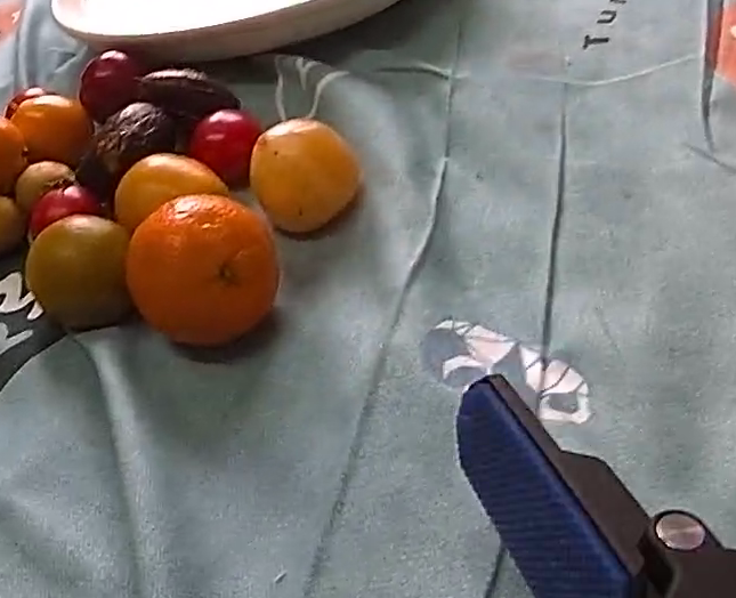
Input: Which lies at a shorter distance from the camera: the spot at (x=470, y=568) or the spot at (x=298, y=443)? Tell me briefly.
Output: That would be the spot at (x=470, y=568).
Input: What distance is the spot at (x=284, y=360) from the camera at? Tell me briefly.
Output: It's roughly 20.4 cm from the lens.
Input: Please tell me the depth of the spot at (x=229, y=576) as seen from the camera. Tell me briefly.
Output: It's roughly 15.7 cm from the lens.
